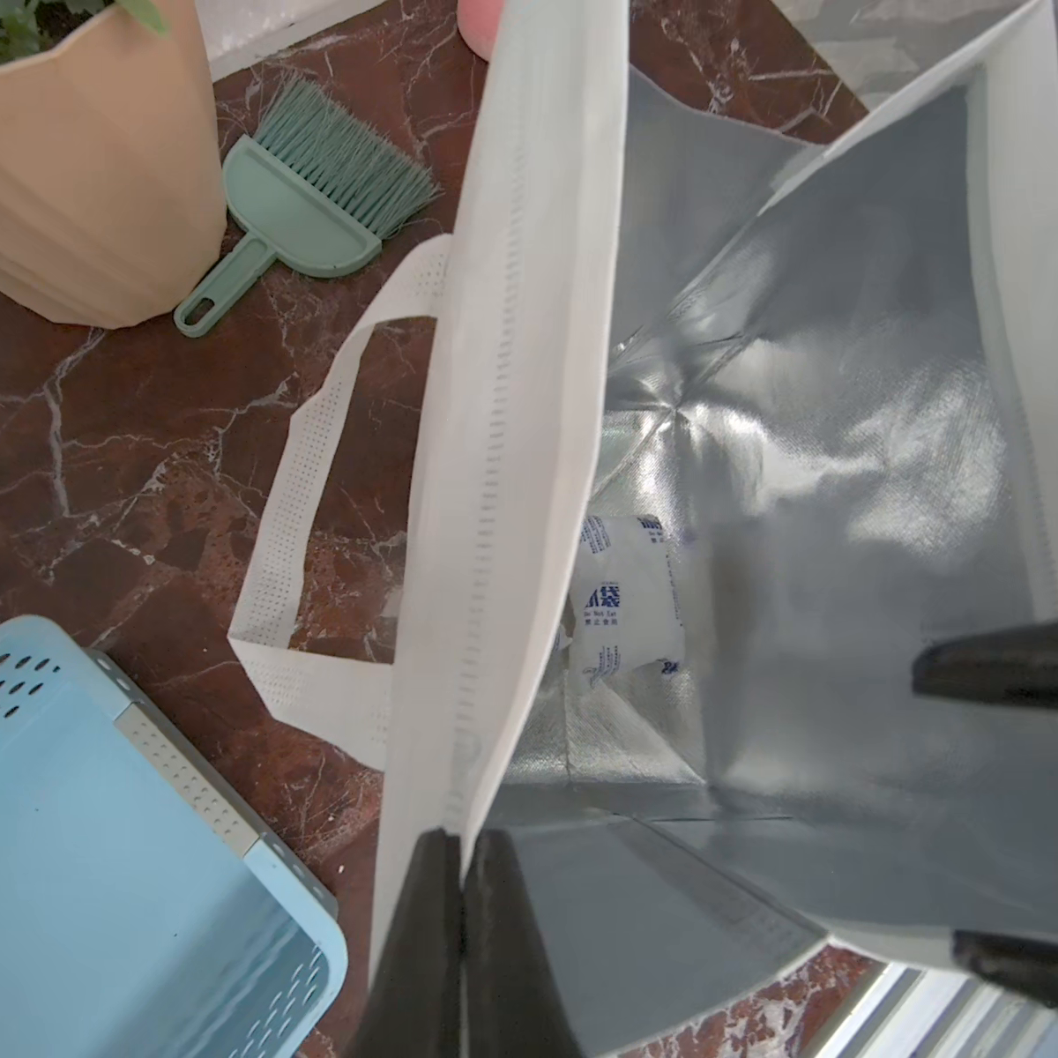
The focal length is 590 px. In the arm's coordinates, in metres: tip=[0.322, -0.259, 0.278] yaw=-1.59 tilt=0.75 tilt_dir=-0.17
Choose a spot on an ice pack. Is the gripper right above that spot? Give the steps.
Ice pack: at (629, 596)
Going straight down, the gripper lands at: (403, 745)
Gap right in the image ≈ 0.132 m
Gap up in the image ≈ 0.081 m
Image right, in the arm's axes = (cos(yaw), sin(yaw)) = (cos(-1.59), sin(-1.59)) = (-0.019, -1.000)
Image up, in the arm's axes = (-sin(yaw), cos(yaw)) = (1.000, -0.019)
Move = gap right × image right + gap up × image up = 0.132 × (-0.019, -1.000) + 0.081 × (1.000, -0.019) = (0.078, -0.134) m
New position = tip + move = (0.322, -0.259) + (0.078, -0.134) = (0.400, -0.393) m
Distance to move = √(0.078² + (-0.134)²) = 0.155 m
Lined up (within 0.02 m)? 0.155 ≥ 0.02, so no
